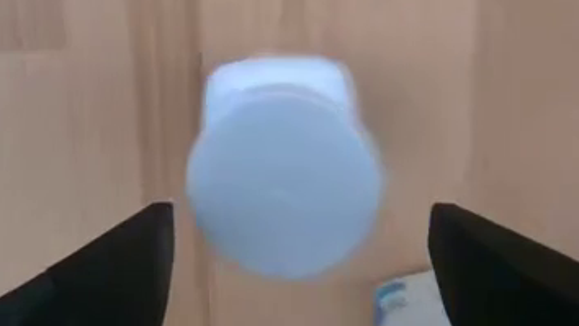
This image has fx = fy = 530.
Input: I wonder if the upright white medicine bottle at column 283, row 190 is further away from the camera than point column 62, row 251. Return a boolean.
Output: False
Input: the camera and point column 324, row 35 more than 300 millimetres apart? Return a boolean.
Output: False
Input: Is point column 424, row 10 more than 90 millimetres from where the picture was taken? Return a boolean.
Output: True
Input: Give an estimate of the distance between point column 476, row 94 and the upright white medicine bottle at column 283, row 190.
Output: Approx. 109 millimetres
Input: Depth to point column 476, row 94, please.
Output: Approx. 188 millimetres
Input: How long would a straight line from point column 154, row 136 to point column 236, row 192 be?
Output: Approx. 90 millimetres
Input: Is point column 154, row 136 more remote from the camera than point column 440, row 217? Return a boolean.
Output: True
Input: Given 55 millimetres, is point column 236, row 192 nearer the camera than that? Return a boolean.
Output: False
